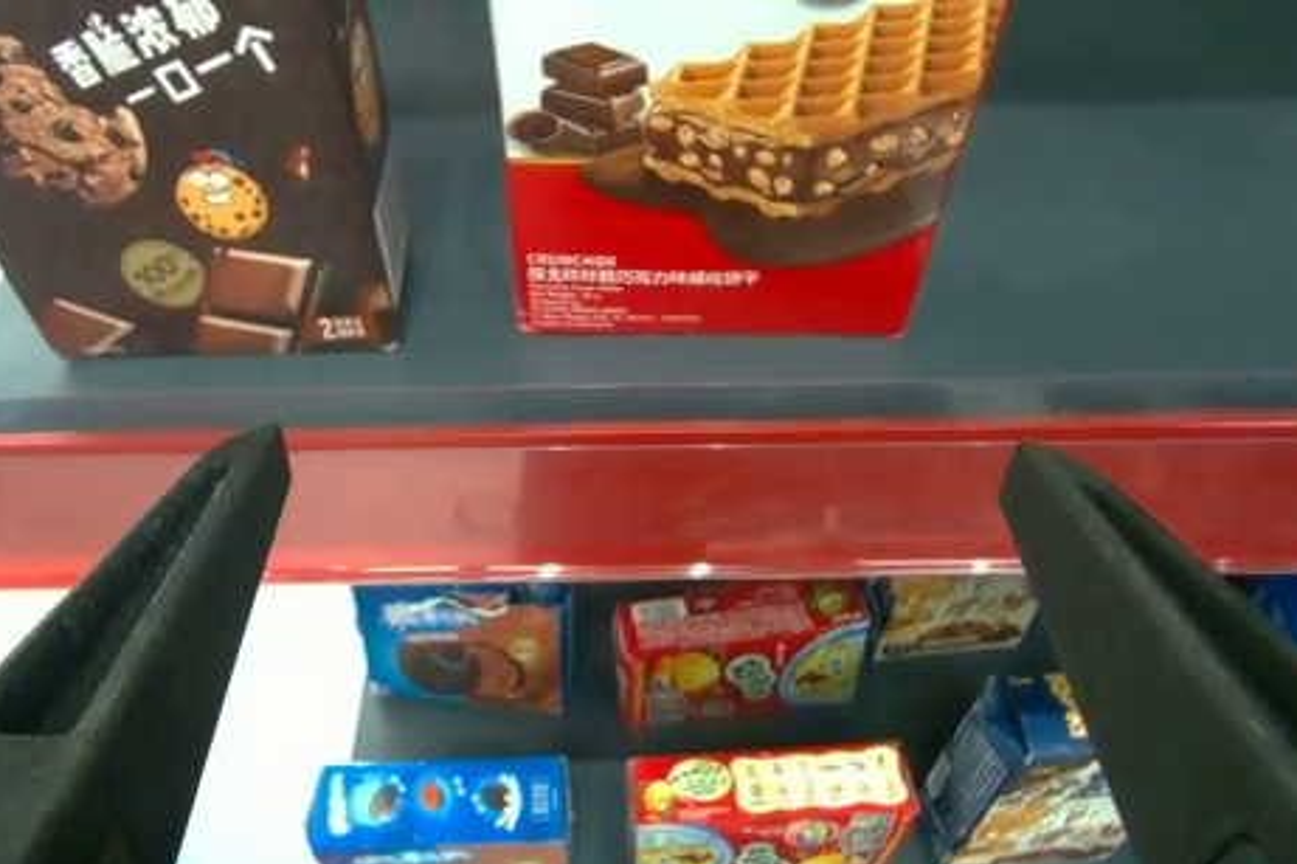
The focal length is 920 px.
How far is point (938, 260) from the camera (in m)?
0.235
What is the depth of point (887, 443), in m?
0.205
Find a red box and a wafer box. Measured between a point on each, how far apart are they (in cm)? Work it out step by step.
Red box: pixel (735, 648), depth: about 52.1 cm
Wafer box: pixel (735, 136), depth: about 17.8 cm
Difference in the image plane: about 16.0 cm
Depth difference = 52.1 - 17.8 = 34.3 cm
Total distance = sqrt(difference in the image plane^2 + depth difference^2) = sqrt(16.0^2 + 34.3^2) = 37.8 cm
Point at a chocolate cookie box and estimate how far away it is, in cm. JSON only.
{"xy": [156, 130], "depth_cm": 17.5}
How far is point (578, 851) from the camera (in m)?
0.504
